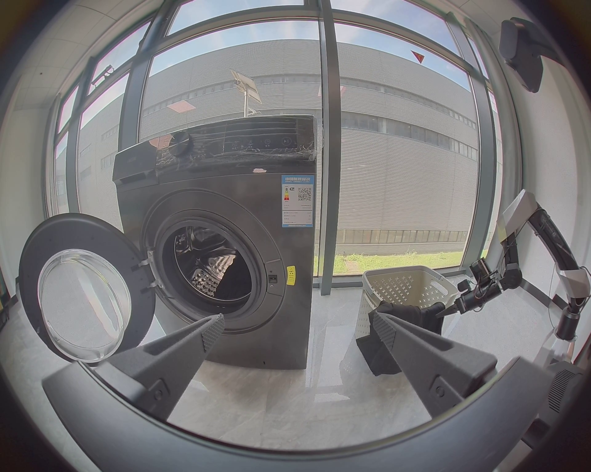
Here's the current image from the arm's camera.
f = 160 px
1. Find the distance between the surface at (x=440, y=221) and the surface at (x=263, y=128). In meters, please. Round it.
1.42 meters
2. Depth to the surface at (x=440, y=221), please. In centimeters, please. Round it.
100 centimeters
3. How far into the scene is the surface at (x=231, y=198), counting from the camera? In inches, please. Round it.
13 inches
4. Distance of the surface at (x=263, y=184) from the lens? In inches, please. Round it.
12 inches
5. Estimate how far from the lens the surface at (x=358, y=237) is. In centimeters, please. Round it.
103 centimeters
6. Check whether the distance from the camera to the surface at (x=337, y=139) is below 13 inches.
nope
